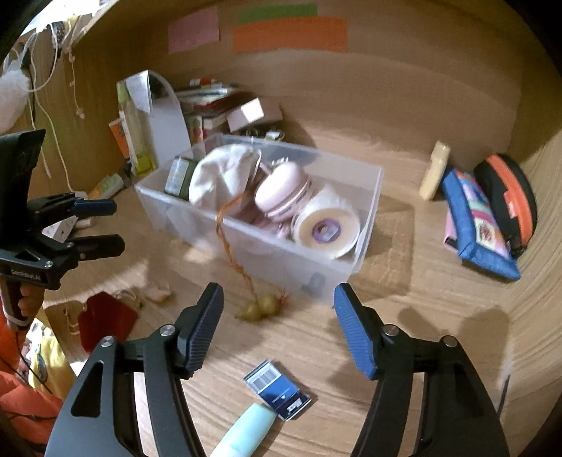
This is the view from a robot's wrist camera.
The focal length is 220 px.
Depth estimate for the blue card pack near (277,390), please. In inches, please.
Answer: Its depth is about 5.3 inches.
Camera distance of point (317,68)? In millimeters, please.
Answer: About 275 millimeters.
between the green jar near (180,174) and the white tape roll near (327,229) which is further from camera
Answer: I'd go with the green jar.
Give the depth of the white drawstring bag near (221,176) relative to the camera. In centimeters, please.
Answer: 19.5 centimeters, roughly.
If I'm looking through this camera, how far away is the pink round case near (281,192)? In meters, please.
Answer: Approximately 0.197 meters.
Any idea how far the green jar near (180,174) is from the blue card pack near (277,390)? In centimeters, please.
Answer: About 24.8 centimeters.
